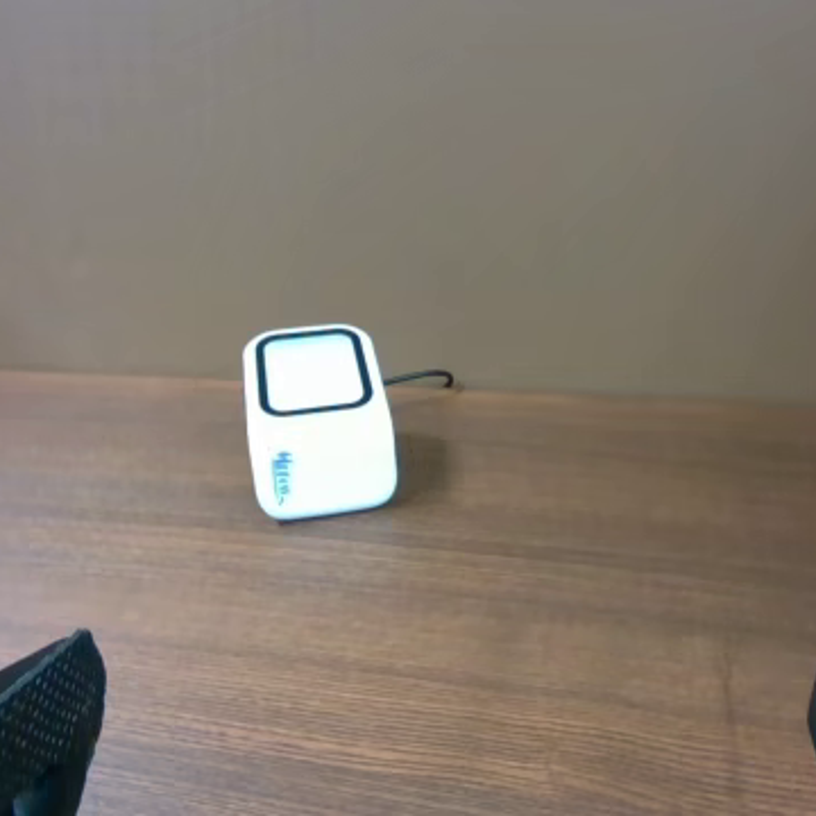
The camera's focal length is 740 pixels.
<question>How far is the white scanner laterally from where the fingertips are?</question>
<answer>About 8.8 centimeters left.</answer>
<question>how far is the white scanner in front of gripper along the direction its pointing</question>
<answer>Close to 34.3 centimeters.</answer>
